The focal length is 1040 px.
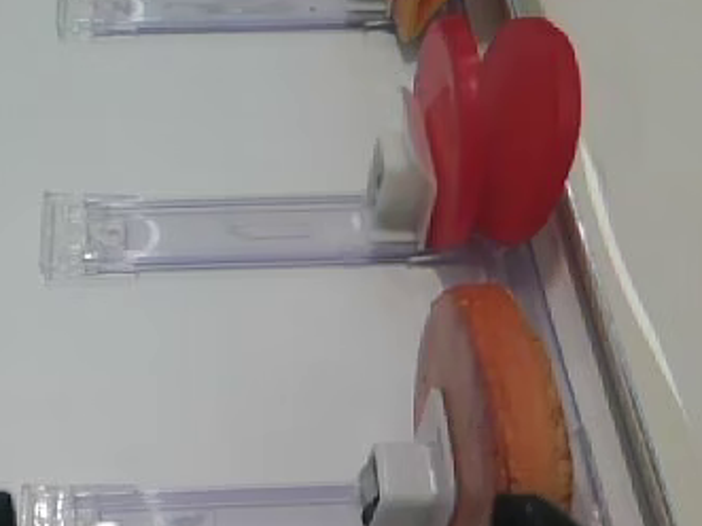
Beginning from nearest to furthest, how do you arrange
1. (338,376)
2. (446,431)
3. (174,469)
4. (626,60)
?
1. (446,431)
2. (174,469)
3. (338,376)
4. (626,60)

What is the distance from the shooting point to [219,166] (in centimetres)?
42.6

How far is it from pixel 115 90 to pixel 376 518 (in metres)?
0.234

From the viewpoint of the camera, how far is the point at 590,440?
36.7cm

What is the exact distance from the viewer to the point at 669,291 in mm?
410

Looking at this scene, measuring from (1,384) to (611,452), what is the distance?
0.697 ft

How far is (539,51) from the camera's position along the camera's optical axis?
36.2 centimetres

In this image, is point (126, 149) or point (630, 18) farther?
point (630, 18)

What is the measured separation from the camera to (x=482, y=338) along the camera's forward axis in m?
0.273

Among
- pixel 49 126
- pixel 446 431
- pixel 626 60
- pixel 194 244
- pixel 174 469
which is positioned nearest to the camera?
pixel 446 431

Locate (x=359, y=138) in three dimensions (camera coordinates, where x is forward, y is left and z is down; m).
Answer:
(0.444, -0.003, -0.052)

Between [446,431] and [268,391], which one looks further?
[268,391]

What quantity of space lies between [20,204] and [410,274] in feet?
0.513

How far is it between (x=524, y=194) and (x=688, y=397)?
9.5 cm

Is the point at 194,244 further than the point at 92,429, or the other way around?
the point at 194,244

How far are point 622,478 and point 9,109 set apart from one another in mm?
284

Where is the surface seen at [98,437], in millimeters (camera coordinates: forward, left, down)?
(345, 86, 59)

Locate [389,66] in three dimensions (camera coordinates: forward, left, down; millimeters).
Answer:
(474, -17, -88)

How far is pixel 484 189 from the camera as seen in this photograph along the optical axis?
1.207ft

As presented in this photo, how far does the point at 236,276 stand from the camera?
1.288 ft

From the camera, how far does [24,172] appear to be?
16.30 inches

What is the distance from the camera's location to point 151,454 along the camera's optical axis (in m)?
0.343

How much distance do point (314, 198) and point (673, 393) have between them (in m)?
0.152
